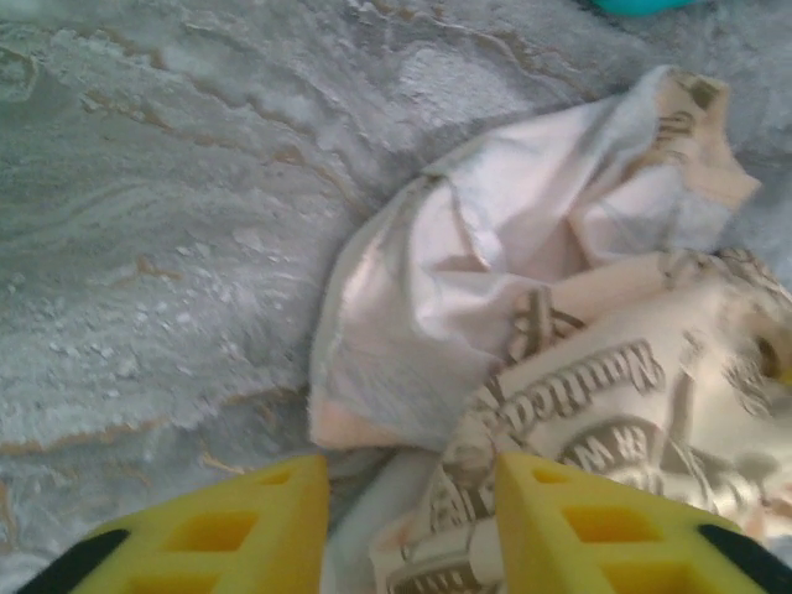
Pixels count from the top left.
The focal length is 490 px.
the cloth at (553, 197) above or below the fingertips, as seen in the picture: above
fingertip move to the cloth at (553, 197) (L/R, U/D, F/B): 69 millimeters to the right, 15 millimeters up and 161 millimeters forward
